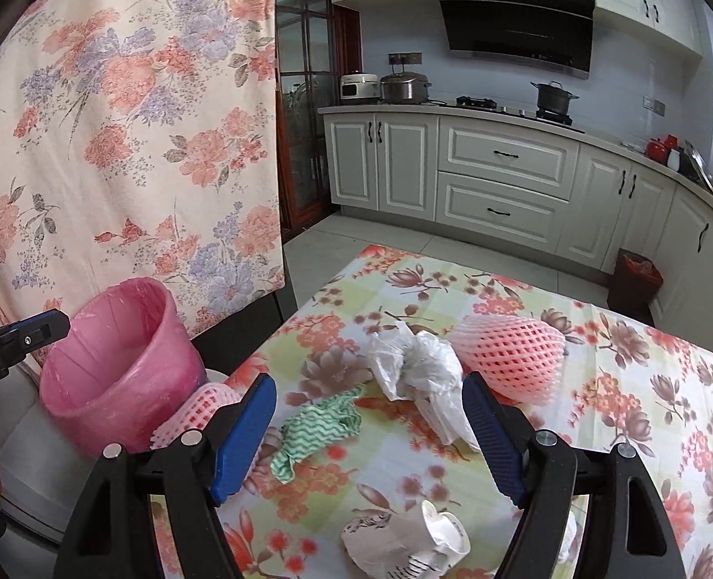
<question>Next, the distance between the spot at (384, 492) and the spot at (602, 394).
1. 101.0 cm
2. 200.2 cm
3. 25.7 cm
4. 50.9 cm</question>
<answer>3. 25.7 cm</answer>
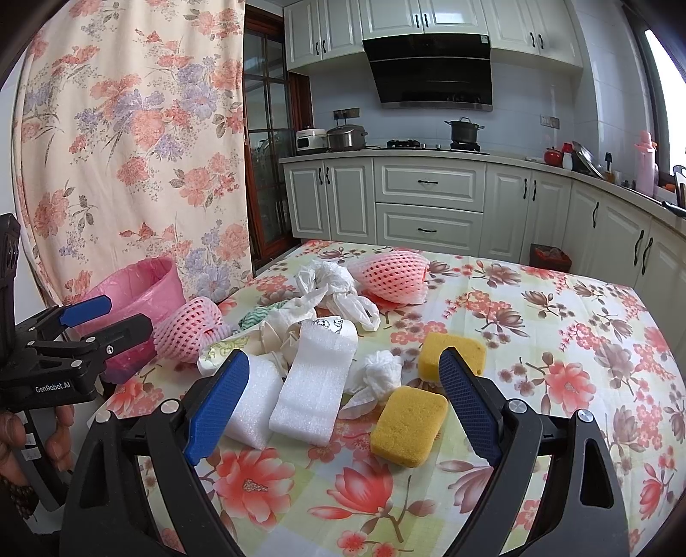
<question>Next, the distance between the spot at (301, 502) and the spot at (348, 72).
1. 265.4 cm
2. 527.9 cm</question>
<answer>1. 265.4 cm</answer>
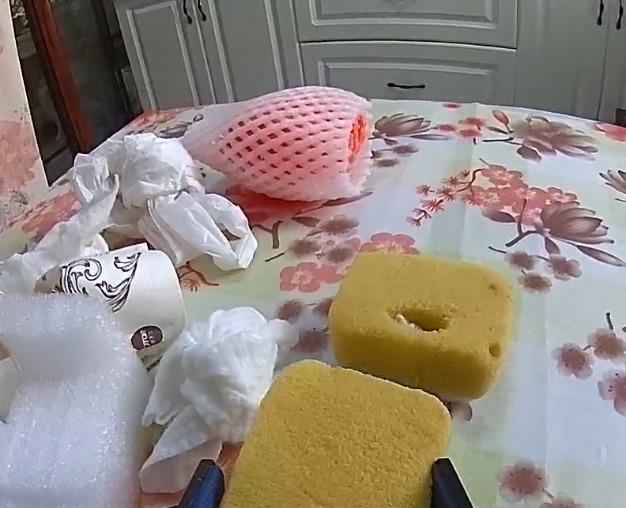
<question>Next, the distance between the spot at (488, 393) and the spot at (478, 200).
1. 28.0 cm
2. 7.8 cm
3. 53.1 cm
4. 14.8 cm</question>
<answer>4. 14.8 cm</answer>
